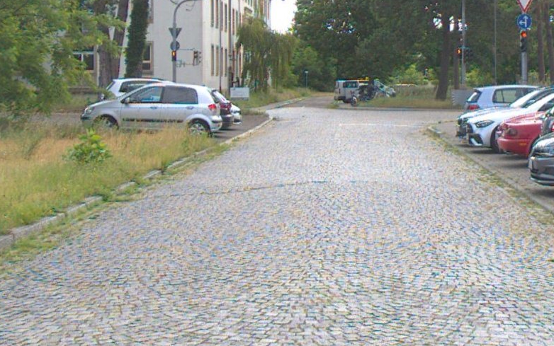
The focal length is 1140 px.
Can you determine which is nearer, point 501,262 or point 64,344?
point 64,344

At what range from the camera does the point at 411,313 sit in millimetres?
7818

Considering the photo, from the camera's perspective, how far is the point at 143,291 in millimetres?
8872

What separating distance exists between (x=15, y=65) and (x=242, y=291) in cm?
2088

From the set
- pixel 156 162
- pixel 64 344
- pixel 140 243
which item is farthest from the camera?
pixel 156 162

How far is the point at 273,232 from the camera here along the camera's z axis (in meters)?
12.0

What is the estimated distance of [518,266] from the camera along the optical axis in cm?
986

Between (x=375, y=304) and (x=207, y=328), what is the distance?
139 centimetres

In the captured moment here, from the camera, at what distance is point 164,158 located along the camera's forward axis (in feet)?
69.2

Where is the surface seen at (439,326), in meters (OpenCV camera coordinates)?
(1.06, 0.95, 7.45)

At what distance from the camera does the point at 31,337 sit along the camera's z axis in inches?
294

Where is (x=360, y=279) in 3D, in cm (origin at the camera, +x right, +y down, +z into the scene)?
(66, 80, 908)

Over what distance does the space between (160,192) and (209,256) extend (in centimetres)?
679

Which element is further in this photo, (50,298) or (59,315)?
(50,298)

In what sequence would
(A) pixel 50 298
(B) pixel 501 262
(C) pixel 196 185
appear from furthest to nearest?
(C) pixel 196 185 → (B) pixel 501 262 → (A) pixel 50 298

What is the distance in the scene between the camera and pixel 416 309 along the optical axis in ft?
26.5

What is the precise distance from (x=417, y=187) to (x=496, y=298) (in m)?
8.73

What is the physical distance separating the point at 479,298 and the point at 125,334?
2694 mm

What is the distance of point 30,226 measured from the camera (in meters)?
12.7

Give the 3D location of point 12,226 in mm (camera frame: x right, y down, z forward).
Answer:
(-2773, 526, 12409)

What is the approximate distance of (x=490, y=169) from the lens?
2129cm

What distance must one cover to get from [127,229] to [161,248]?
1640 millimetres
